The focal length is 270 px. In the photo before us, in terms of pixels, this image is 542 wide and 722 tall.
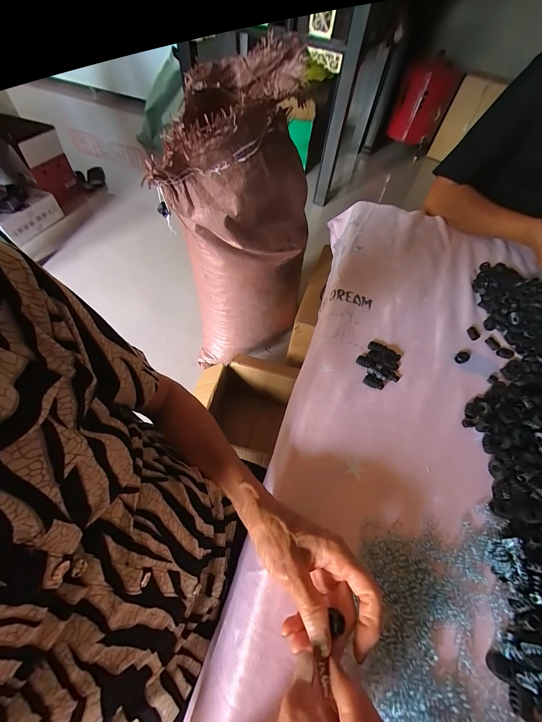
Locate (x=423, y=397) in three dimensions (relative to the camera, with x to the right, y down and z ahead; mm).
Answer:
(220, 53, 388)

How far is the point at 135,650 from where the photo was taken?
260mm

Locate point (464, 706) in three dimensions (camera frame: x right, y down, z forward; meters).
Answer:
(0.164, 0.295, 0.229)

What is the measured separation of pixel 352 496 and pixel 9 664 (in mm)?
315

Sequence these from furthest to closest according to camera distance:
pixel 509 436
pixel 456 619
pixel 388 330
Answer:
pixel 388 330
pixel 509 436
pixel 456 619

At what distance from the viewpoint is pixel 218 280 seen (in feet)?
2.25

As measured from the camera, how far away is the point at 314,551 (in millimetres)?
233

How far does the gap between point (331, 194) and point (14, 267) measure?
7.704ft

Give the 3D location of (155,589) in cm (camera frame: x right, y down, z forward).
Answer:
(-11.8, 23.6, 27.7)

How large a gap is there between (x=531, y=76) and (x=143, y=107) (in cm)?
154.2

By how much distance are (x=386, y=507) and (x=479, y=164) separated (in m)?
0.95

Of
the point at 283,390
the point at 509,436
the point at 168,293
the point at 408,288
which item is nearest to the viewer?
the point at 509,436

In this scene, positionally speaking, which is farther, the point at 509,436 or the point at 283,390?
the point at 283,390

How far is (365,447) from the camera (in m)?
0.34

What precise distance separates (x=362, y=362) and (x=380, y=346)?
47mm

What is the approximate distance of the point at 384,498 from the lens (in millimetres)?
315

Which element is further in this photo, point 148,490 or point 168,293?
point 168,293

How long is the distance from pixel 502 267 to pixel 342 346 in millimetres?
446

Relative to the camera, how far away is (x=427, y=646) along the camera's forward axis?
0.24 meters

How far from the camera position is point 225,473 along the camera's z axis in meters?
0.31

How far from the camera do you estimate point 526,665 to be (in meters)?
0.24

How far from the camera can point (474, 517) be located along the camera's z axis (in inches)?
12.21

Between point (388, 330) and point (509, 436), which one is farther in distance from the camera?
point (388, 330)
